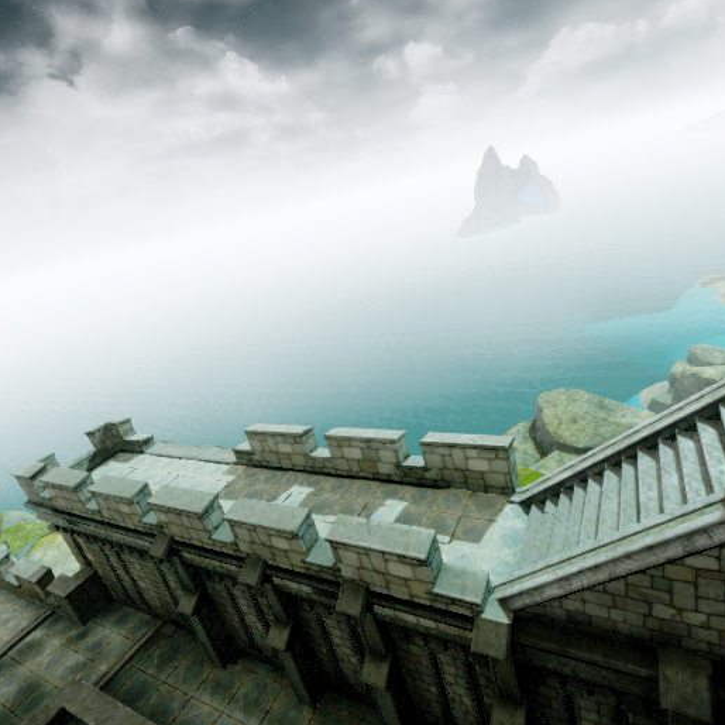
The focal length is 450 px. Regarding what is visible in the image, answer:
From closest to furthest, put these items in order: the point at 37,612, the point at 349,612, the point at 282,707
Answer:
the point at 349,612
the point at 282,707
the point at 37,612

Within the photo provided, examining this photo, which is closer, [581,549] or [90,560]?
[581,549]

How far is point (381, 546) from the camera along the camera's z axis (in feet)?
28.2

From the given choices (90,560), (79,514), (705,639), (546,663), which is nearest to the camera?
(705,639)

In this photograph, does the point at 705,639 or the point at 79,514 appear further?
the point at 79,514

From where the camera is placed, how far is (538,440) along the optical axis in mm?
20427

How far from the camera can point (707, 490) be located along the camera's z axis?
6542mm

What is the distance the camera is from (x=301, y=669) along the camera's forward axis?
11.8 metres

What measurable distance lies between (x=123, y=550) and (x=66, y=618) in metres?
5.34

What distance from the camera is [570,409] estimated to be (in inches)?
790

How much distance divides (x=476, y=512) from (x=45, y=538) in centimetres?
4620

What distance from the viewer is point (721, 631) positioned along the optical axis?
610 centimetres

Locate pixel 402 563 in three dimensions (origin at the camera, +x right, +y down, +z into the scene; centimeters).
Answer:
(77, 375, 846)

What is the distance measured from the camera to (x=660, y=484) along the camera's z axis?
7487 millimetres

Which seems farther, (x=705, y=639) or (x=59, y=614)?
(x=59, y=614)

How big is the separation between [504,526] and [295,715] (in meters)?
7.86

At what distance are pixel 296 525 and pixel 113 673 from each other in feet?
34.2

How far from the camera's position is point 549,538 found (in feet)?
28.9

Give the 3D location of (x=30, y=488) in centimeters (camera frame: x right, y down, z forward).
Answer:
(-1178, 449, 1671)

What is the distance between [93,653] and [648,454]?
721 inches

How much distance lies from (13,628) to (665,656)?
22.6 m

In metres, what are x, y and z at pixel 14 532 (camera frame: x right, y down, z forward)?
(-31.88, 15.63, 43.33)

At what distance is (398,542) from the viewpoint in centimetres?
855
